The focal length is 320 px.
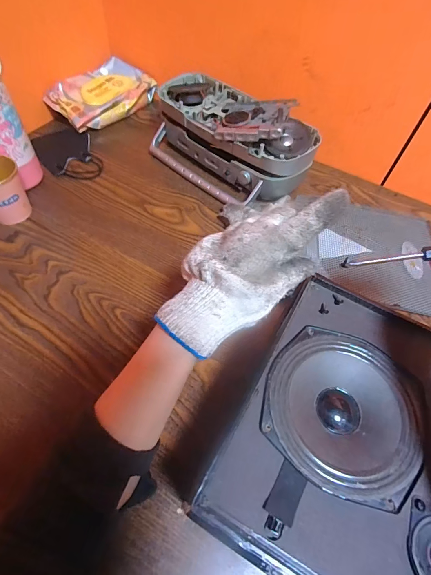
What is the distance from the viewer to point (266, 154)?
470 mm

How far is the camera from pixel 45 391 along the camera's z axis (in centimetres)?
33.7

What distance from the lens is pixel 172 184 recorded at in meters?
0.530

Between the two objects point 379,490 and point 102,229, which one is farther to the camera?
point 102,229

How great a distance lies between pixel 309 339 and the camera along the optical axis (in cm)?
29.5

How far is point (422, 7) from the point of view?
0.392 m

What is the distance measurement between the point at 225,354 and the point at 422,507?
210 mm

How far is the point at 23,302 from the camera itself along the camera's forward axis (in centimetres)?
39.0

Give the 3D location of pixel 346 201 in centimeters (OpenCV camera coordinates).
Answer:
(10.7, -7.0, 25.9)

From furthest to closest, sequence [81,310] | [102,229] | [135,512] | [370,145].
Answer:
[370,145] → [102,229] → [81,310] → [135,512]

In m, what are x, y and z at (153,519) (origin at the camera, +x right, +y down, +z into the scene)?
(-0.055, 0.207, 0.283)

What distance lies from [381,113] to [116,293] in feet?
1.599

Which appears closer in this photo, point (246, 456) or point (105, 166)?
point (246, 456)

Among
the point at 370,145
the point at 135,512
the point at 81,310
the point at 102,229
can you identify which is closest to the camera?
the point at 135,512

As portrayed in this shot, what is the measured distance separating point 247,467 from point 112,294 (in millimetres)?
265

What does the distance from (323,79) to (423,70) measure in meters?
0.137

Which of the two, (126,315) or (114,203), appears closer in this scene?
(126,315)

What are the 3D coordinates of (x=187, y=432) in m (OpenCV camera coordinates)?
(-0.029, 0.149, 0.326)

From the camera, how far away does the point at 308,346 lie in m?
0.290

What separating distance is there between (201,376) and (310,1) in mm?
526

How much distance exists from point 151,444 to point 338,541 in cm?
14.7

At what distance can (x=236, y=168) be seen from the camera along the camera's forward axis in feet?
1.620

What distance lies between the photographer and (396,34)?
0.423 meters
